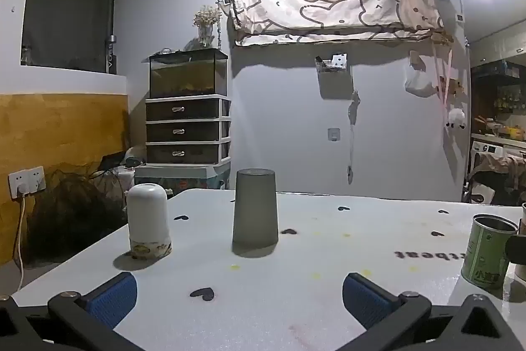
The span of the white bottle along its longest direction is 10.7 cm.
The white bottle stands 9.6 cm high.
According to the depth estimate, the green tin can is 29.8 cm from the camera.
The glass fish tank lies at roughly 117.1 cm from the camera.
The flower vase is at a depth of 120.2 cm.
